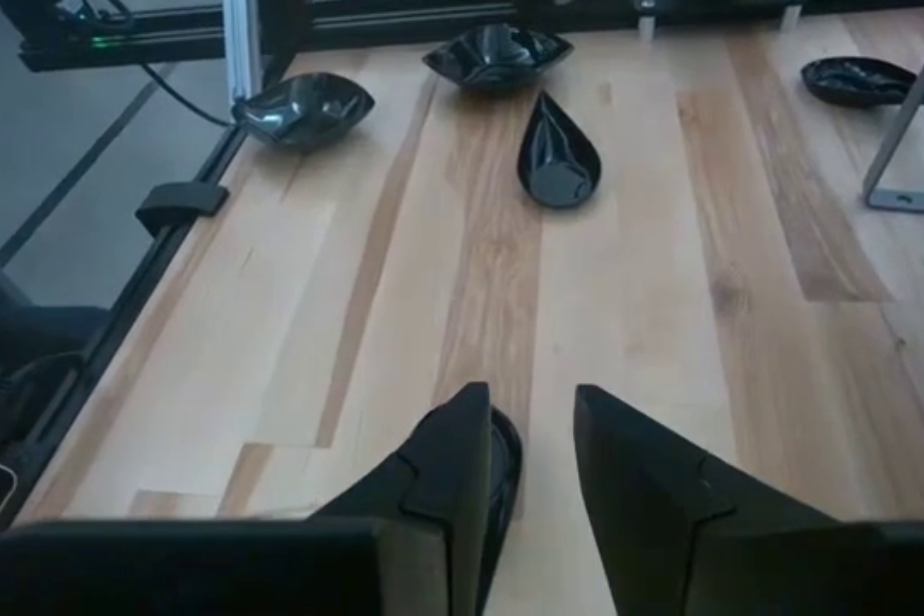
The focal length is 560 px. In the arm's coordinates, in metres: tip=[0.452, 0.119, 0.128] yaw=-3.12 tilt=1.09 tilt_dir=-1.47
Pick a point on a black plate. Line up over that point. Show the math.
Black plate: at (497, 59)
Going straight down, the gripper lands at: (557, 592)
Error right in the image ≈ -0.011 m
Error up in the image ≈ 0.355 m
Image right, in the arm's axes = (cos(yaw), sin(yaw)) = (cos(-3.12), sin(-3.12)) = (-1.000, -0.022)
Image up, in the arm's axes = (-sin(yaw), cos(yaw)) = (0.022, -1.000)
Move = error right · image right + error up · image up = -0.011 · (-1.000, -0.022) + 0.355 · (0.022, -1.000) = (0.019, -0.355) m
New position = tip + move = (0.452, 0.119) + (0.019, -0.355) = (0.471, -0.236) m
Length of the move = √(0.019² + (-0.355)²) = 0.356 m
Lined up before moving (within 0.02 m)? 0.356 ≥ 0.02, so no
